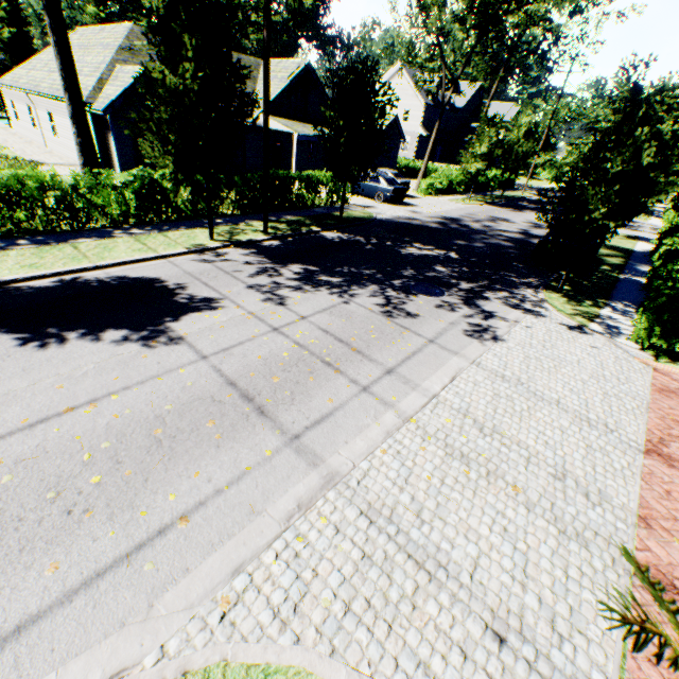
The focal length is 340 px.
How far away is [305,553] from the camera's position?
153 inches

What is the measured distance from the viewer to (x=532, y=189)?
45.3 meters

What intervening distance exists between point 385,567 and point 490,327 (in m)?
7.22

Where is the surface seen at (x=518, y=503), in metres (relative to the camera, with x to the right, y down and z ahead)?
(2.51, 2.30, 4.77)

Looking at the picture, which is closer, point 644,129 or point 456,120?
point 644,129

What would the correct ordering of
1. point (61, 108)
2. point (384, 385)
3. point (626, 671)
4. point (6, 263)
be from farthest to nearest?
point (61, 108), point (6, 263), point (384, 385), point (626, 671)

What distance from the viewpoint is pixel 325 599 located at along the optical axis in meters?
3.52

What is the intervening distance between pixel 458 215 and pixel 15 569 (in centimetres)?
2477

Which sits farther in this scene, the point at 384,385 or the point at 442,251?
the point at 442,251

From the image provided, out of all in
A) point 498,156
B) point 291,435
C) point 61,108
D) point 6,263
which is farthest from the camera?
point 498,156

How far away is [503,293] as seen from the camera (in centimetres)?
1169

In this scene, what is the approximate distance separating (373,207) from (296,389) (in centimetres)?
1793

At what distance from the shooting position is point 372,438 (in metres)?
5.46

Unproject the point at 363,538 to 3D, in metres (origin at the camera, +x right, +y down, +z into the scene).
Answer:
(0.29, 2.41, 4.11)

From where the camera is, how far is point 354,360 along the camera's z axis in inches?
286

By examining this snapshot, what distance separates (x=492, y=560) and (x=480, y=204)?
96.1ft

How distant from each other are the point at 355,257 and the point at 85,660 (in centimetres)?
1200

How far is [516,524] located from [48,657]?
16.8 ft

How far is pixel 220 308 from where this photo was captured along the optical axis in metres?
8.38

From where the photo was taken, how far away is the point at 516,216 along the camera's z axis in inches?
998

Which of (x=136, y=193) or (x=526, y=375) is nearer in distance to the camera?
(x=526, y=375)

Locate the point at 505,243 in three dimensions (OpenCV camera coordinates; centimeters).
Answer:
(876, -507, 1792)

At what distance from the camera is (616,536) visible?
4594mm
